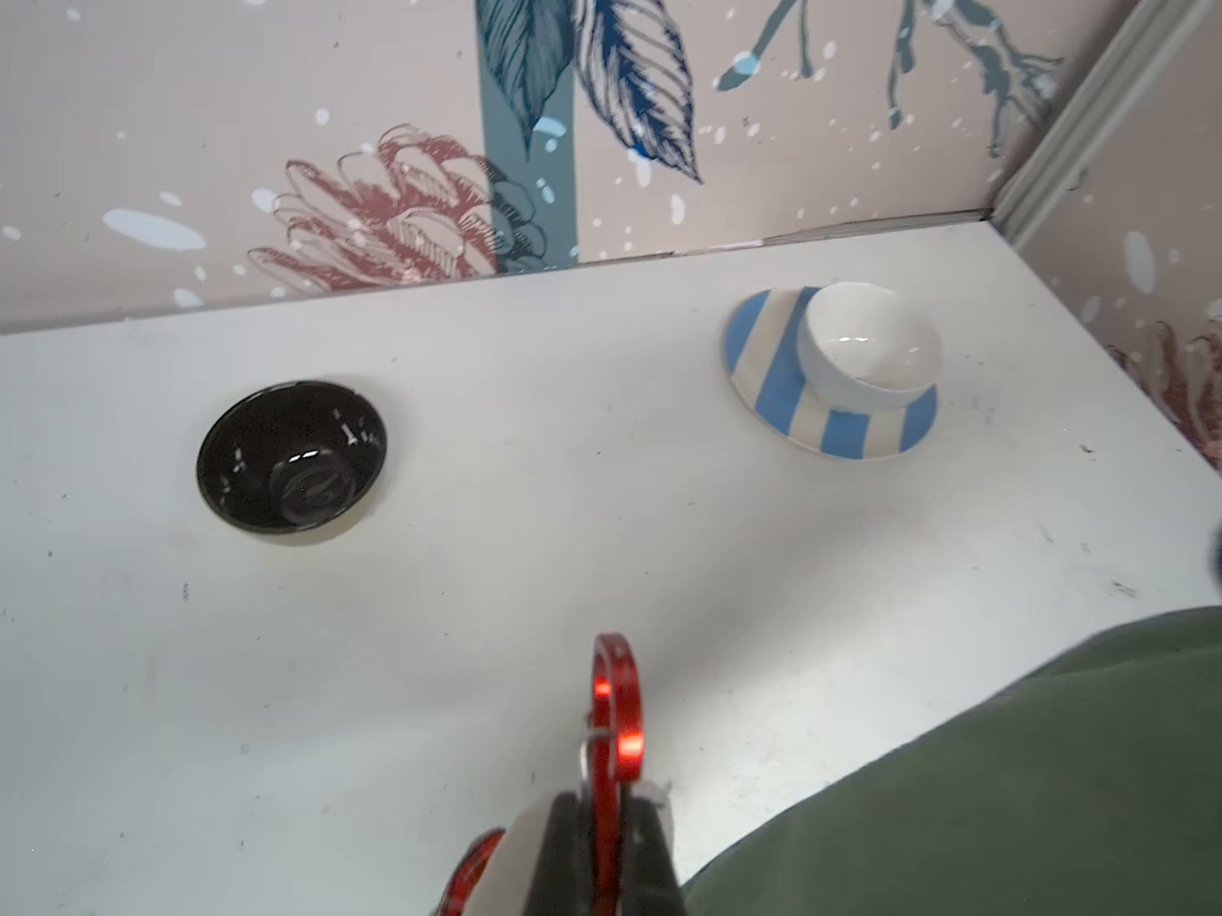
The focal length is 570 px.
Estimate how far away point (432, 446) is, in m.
0.457
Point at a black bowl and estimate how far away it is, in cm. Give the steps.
Location: (291, 454)
Opposite edges: (278, 385), (305, 531)
Apparent size = sqrt((305 - 278)^2 + (531 - 385)^2) = 148 px
Physical size: about 9.8 cm
Depth = focal length * physical size / apparent size = 570 * 9.8 / 148 = 37.7 cm
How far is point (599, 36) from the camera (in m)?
0.483
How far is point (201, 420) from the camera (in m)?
0.446
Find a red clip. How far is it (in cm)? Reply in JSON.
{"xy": [613, 705], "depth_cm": 8.6}
